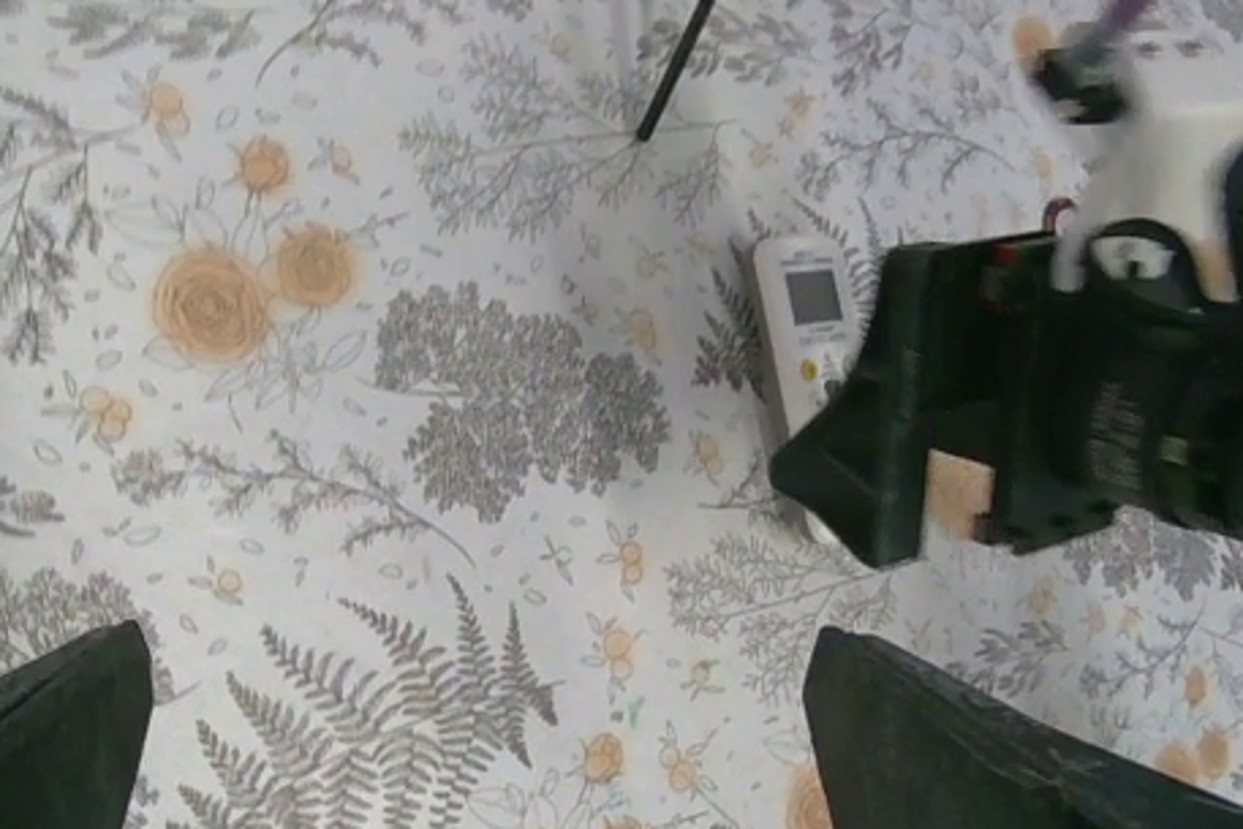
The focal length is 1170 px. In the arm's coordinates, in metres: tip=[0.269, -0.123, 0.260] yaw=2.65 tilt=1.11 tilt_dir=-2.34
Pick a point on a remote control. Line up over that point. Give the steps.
Remote control: pixel (809, 316)
Where the gripper would land: (99, 683)
Gap right in the picture ≈ 0.278 m
Gap up in the picture ≈ 0.158 m
Picture right, in the arm's axes = (cos(yaw), sin(yaw)) = (cos(2.65), sin(2.65)) = (-0.882, 0.472)
Picture up, in the arm's axes = (-sin(yaw), cos(yaw)) = (-0.472, -0.882)
Move = gap right × picture right + gap up × picture up = 0.278 × (-0.882, 0.472) + 0.158 × (-0.472, -0.882) = (-0.320, -0.008) m
Target = tip + move = (0.269, -0.123) + (-0.320, -0.008) = (-0.051, -0.131) m
Distance to move = √((-0.320)² + (-0.008)²) = 0.320 m
Lined up already (within 0.02 m)? 0.320 ≥ 0.02, so no
